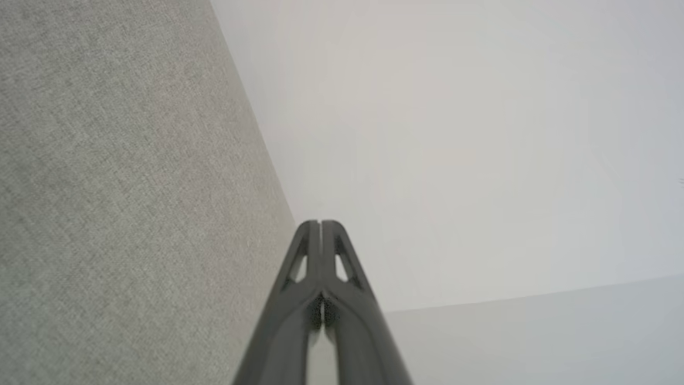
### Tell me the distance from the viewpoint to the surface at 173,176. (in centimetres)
21.7

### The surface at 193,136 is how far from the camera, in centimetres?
24.5

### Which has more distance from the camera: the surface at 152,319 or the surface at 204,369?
surface at 204,369

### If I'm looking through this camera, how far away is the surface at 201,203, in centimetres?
23.9

